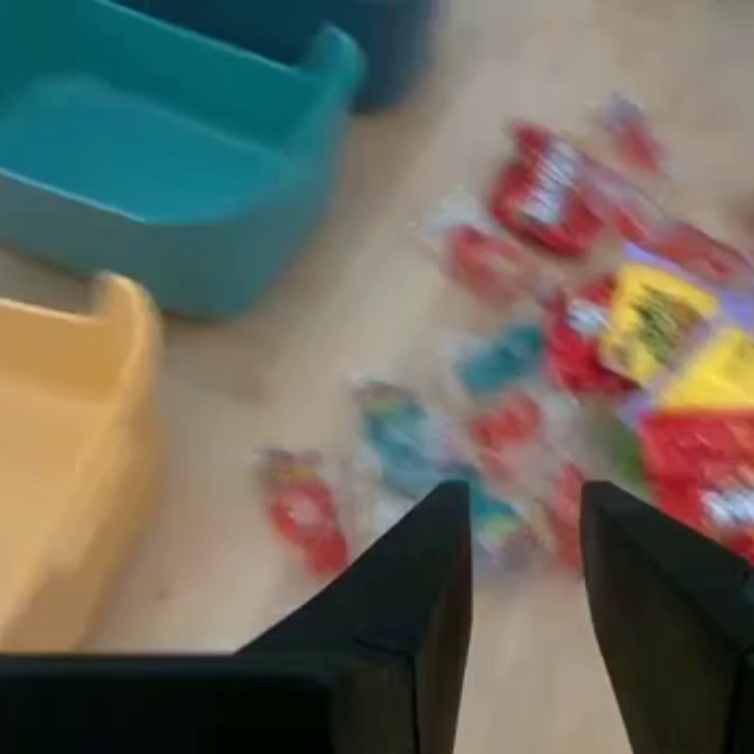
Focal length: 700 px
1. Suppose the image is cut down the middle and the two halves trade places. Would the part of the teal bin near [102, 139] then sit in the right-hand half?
yes
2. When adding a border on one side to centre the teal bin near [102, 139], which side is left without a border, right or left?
right
